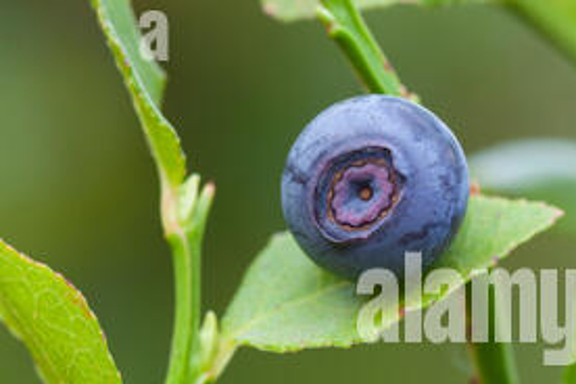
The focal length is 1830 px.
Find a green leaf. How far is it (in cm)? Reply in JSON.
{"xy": [334, 301], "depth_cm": 8.2}
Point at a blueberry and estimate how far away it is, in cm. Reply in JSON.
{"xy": [374, 186], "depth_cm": 8.0}
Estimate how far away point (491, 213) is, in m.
0.081
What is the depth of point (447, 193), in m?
0.079
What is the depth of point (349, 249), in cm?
7.9
